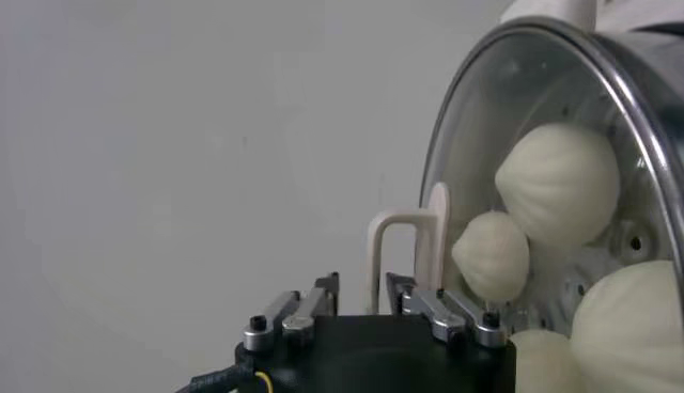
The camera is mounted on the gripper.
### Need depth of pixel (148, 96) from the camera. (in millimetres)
Estimated at 547 mm.

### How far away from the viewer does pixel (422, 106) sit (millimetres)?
Pixel (422, 106) sits about 549 mm away.

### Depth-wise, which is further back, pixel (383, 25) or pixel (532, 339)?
That's pixel (383, 25).

